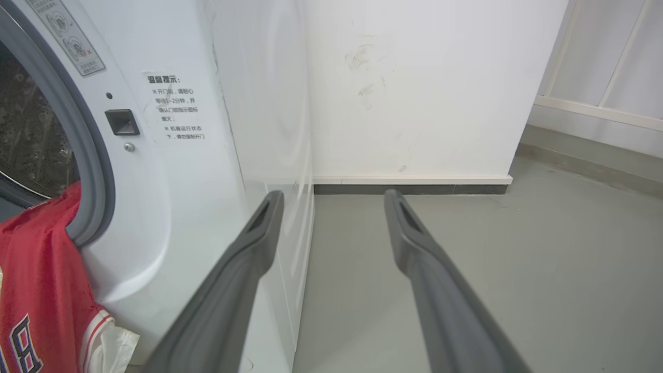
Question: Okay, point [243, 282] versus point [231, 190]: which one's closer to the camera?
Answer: Point [243, 282] is closest.

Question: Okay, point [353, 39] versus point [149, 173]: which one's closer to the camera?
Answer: Point [149, 173] is closest.

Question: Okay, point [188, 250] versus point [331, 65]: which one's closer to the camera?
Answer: Point [188, 250] is closest.

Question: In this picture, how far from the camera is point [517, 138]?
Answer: Looks like 31.8 inches.

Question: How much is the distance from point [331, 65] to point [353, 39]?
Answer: Roughly 3.5 inches.

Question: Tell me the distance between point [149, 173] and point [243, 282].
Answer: Just about 8.8 inches.

